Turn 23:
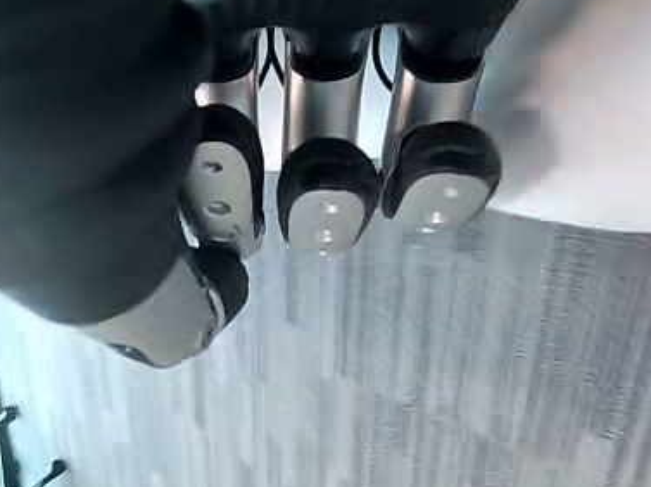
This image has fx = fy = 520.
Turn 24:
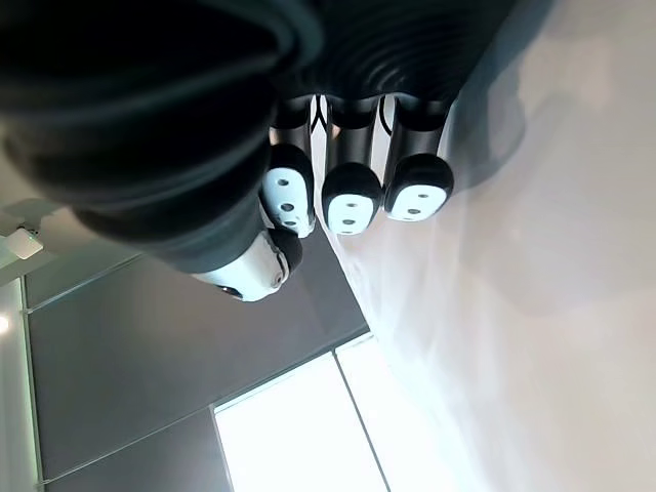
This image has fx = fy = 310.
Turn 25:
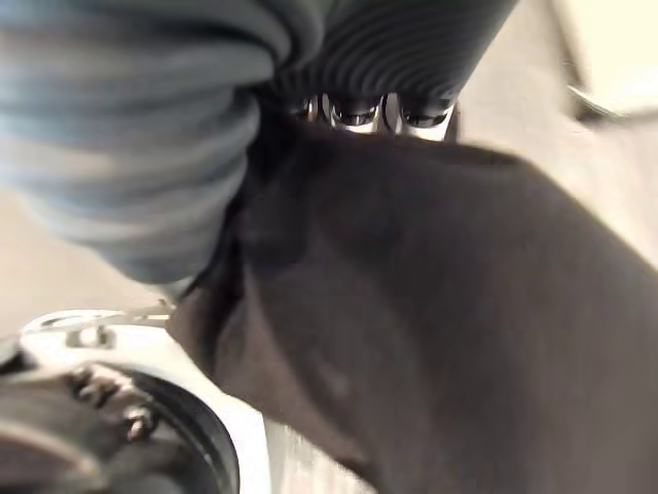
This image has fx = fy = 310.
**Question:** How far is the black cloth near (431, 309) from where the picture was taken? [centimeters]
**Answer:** 9.3 centimetres

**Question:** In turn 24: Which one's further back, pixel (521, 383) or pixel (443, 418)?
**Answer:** Pixel (443, 418)

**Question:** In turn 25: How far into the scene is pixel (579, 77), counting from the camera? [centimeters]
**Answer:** 60.3 centimetres

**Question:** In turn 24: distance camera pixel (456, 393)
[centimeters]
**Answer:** 21.3 centimetres

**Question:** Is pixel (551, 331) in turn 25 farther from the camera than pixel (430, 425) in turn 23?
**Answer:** No

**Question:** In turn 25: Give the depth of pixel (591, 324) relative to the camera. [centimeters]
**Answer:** 9.5 centimetres

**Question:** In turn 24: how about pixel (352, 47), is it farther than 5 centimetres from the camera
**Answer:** Yes

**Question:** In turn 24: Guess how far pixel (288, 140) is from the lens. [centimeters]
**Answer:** 10.3 centimetres

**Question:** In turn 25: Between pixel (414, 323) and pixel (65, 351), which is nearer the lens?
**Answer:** Pixel (414, 323)

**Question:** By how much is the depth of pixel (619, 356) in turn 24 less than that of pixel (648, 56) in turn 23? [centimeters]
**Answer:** 4.4 centimetres

